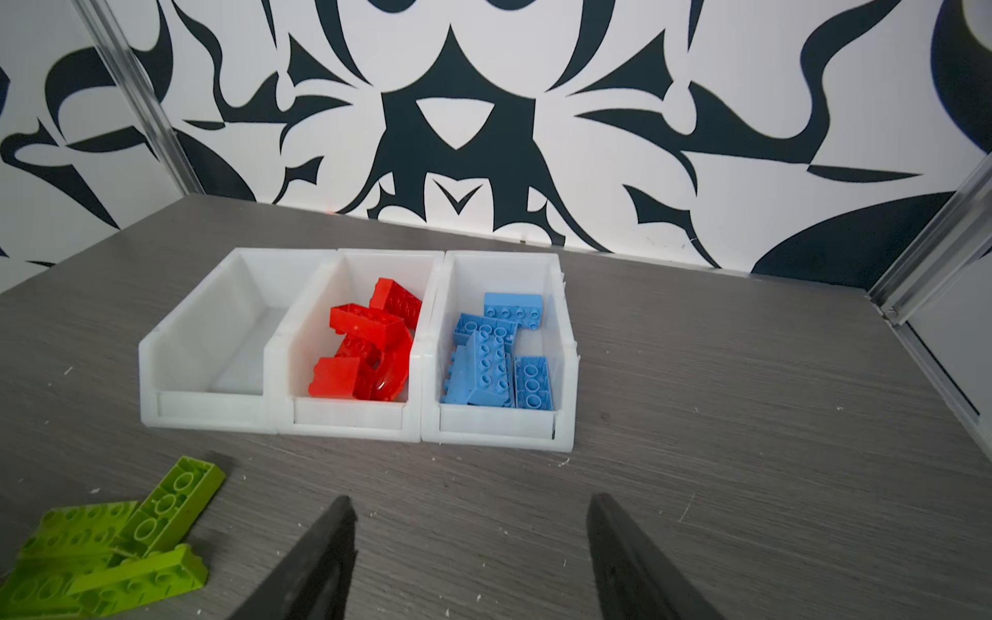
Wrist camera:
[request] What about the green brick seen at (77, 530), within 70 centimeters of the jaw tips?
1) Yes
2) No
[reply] 1) Yes
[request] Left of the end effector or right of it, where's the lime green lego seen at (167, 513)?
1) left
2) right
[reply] 1) left
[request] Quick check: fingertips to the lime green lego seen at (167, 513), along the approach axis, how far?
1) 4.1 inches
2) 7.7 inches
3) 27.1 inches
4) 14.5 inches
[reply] 1) 4.1 inches
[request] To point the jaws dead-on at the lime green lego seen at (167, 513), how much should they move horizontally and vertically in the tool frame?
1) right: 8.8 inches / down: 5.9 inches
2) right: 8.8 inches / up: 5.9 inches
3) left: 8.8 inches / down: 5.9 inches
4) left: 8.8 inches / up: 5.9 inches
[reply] 3) left: 8.8 inches / down: 5.9 inches
